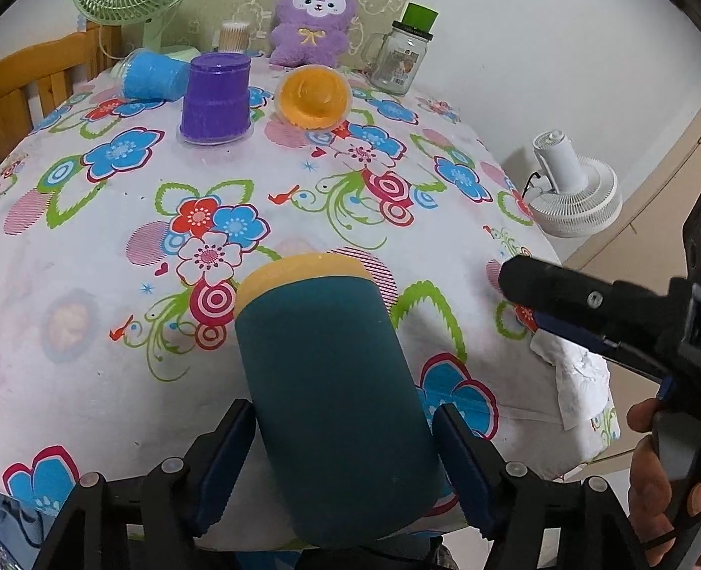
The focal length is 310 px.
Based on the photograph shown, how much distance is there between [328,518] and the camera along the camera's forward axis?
0.254ft

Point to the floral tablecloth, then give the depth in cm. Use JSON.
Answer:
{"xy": [87, 273], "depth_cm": 14.1}

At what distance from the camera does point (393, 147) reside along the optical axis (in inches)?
13.03

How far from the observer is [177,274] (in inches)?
6.36

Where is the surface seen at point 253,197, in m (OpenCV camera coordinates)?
(-0.071, -0.066, 0.216)

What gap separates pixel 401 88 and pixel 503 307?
441 mm

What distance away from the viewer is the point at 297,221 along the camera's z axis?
213mm

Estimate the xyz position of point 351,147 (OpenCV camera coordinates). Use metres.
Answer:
(0.001, -0.143, 0.298)

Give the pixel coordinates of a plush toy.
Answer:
(311, 18)

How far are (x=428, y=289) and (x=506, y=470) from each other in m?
0.156

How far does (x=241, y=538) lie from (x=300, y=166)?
26.7 centimetres

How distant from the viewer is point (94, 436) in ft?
0.316

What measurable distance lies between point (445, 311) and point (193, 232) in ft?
0.584

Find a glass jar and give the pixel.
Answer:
(401, 53)

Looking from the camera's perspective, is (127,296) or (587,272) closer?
(127,296)

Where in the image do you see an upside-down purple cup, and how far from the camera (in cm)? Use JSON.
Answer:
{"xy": [216, 98], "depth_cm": 20.7}

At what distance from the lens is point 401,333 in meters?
0.185

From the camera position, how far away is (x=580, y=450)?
175mm

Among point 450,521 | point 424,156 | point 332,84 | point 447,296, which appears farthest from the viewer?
point 424,156

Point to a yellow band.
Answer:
(305, 271)

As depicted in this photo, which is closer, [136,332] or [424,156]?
[136,332]

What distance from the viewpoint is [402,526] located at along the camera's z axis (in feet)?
0.254
